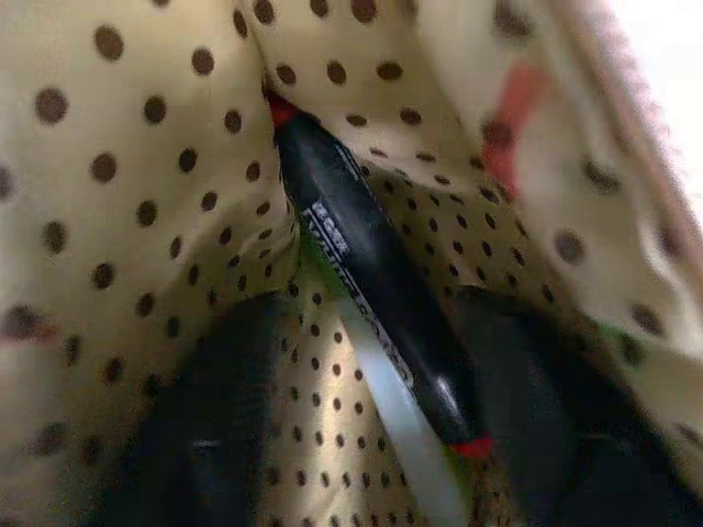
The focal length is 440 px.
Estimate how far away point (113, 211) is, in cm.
6.5
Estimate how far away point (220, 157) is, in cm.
8.5
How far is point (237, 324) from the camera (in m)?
0.08
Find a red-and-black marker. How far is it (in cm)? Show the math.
Location: (333, 198)
Endpoints: (349, 292), (408, 258)
Size in pixels = sqrt((408 - 349)**2 + (292 - 258)**2) = 68 px
Physical size ~ 1.7 cm
Distance = focal length * physical size / size in pixels = 440 * 1.7 / 68 = 11.0 cm
